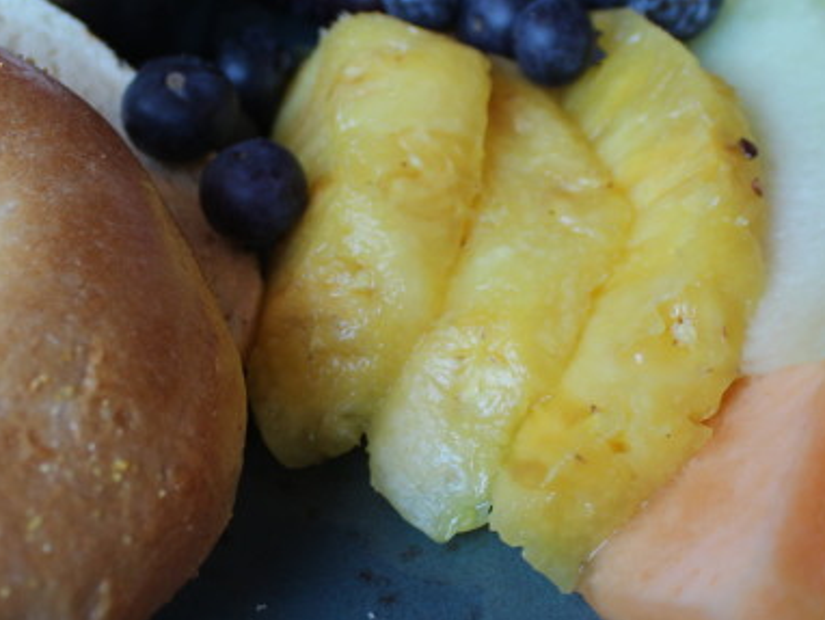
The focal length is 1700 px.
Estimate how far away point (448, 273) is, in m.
0.25
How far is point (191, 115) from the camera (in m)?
0.27
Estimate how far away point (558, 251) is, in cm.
24.3
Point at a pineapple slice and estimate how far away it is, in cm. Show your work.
Location: (644, 301)
Edge pixels: (571, 584), (694, 59)
Size in pixels = √((694 - 571)² + (584 - 59)²) = 539 px
Real size ≈ 7.5 cm
Distance from the camera = focal length × real size / size in pixels = 1700 × 7.5 / 539 = 23.7 cm
